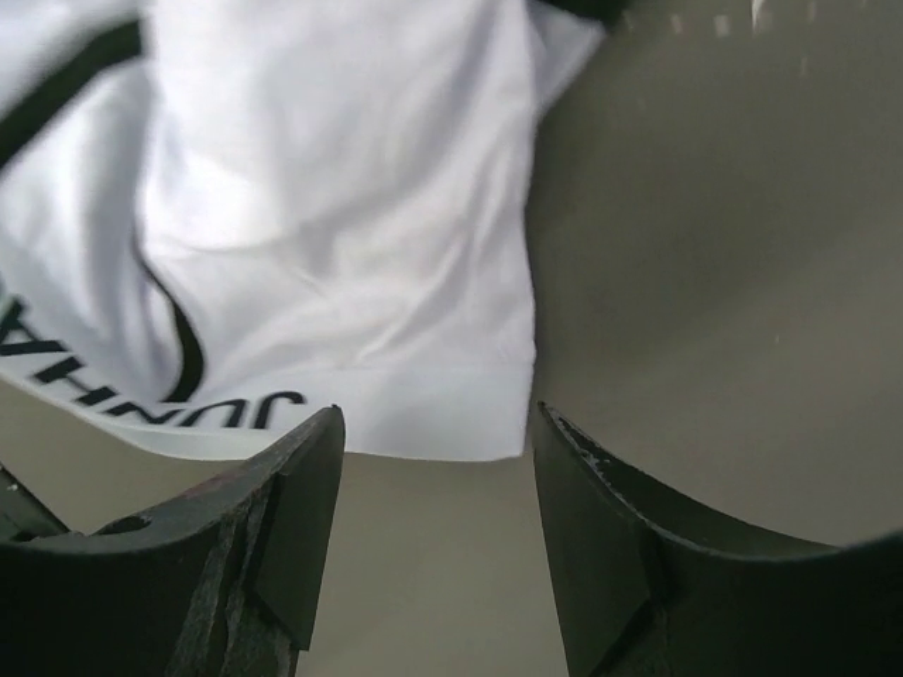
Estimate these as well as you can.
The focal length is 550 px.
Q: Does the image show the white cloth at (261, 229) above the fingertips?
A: Yes.
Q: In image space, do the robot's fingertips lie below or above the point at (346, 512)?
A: Above.
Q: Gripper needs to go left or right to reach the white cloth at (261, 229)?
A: Left.
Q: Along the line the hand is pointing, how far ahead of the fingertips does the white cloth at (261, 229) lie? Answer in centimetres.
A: 4.8 centimeters.
